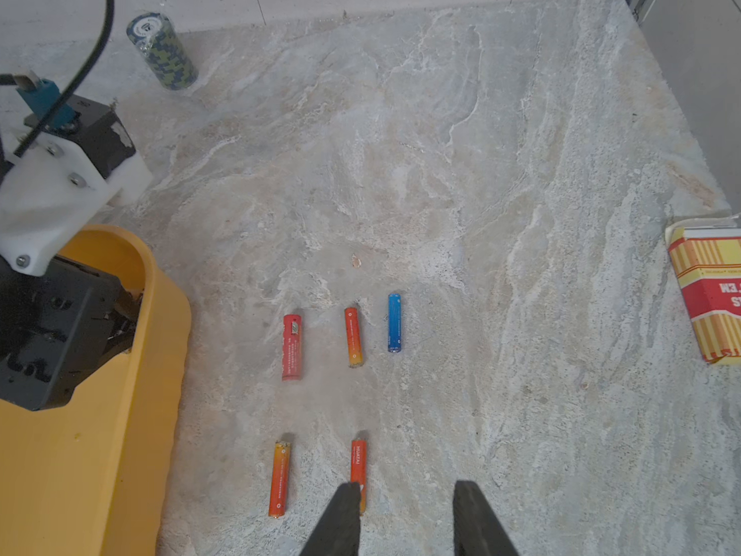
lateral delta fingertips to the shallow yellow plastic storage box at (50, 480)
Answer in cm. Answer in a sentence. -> The left/right displacement of the shallow yellow plastic storage box at (50, 480) relative to the tool tip is 25.0 centimetres left.
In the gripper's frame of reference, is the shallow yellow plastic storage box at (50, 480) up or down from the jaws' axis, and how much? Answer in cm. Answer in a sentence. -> The up/down offset of the shallow yellow plastic storage box at (50, 480) from the tool axis, in gripper coordinates, is 12.1 centimetres down.
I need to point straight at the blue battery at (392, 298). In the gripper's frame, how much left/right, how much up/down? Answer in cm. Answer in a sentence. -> The in-plane displacement from the gripper axis to the blue battery at (392, 298) amounts to 1.3 centimetres left and 3.2 centimetres down.
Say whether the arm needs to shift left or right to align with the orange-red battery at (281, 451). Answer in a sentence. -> Relative to the gripper, the orange-red battery at (281, 451) is on the left.
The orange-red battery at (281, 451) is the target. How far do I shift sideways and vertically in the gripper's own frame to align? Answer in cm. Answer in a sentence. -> To line the gripper up with the orange-red battery at (281, 451) in its own frame, it should move 8.7 centimetres left and 10.3 centimetres down.
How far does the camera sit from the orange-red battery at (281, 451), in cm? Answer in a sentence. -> In camera coordinates, the orange-red battery at (281, 451) has a depth of 23.6 centimetres.
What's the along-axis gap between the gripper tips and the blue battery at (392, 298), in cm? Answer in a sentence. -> The along-axis distance from the fingertips to the blue battery at (392, 298) works out to 18.4 centimetres.
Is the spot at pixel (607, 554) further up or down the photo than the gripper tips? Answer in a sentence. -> In the photo, the spot at pixel (607, 554) appears further down.
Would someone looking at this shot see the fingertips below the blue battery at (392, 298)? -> Yes.
